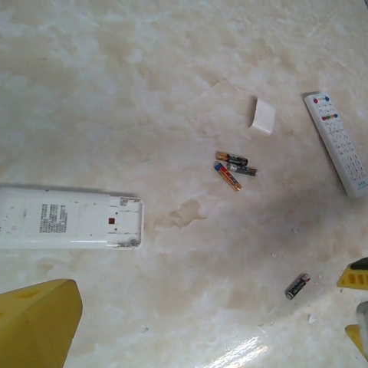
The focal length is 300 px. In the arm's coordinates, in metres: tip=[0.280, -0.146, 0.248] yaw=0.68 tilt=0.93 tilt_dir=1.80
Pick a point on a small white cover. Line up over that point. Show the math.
Small white cover: pixel (262, 117)
Where the gripper would land: (106, 296)
Gap right in the image ≈ 0.177 m
Gap up in the image ≈ 0.245 m
Image right, in the arm's axes = (cos(yaw), sin(yaw)) = (cos(0.68), sin(0.68)) = (0.778, 0.629)
Image up, in the arm's axes = (-sin(yaw), cos(yaw)) = (-0.629, 0.778)
Move = gap right · image right + gap up · image up = 0.177 · (0.778, 0.629) + 0.245 · (-0.629, 0.778) = (-0.016, 0.302) m
Target = tip + move = (0.280, -0.146) + (-0.016, 0.302) = (0.264, 0.156) m
Length of the move = √((-0.016)² + 0.302²) = 0.302 m
Lined up before the move (within 0.02 m)? 0.302 ≥ 0.02, so no
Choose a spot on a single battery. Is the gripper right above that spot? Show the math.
Single battery: pixel (296, 285)
Where the gripper would land: (106, 296)
Gap right in the image ≈ 0.230 m
Gap up in the image ≈ 0.015 m
Image right, in the arm's axes = (cos(yaw), sin(yaw)) = (cos(0.68), sin(0.68)) = (0.778, 0.629)
Image up, in the arm's axes = (-sin(yaw), cos(yaw)) = (-0.629, 0.778)
Move = gap right · image right + gap up · image up = 0.230 · (0.778, 0.629) + 0.015 · (-0.629, 0.778) = (0.170, 0.156) m
Target = tip + move = (0.280, -0.146) + (0.170, 0.156) = (0.450, 0.010) m
Length of the move = √(0.170² + 0.156²) = 0.231 m
Lined up (within 0.02 m)? 0.231 ≥ 0.02, so no
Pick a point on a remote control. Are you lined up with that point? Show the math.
Remote control: pixel (338, 143)
Where the gripper would land: (106, 296)
Gap right in the image ≈ 0.317 m
Gap up in the image ≈ 0.233 m
Image right, in the arm's axes = (cos(yaw), sin(yaw)) = (cos(0.68), sin(0.68)) = (0.778, 0.629)
Image up, in the arm's axes = (-sin(yaw), cos(yaw)) = (-0.629, 0.778)
Move = gap right · image right + gap up · image up = 0.317 · (0.778, 0.629) + 0.233 · (-0.629, 0.778) = (0.100, 0.381) m
Target = tip + move = (0.280, -0.146) + (0.100, 0.381) = (0.380, 0.235) m
Length of the move = √(0.100² + 0.381²) = 0.394 m
Lined up (within 0.02 m)? 0.394 ≥ 0.02, so no
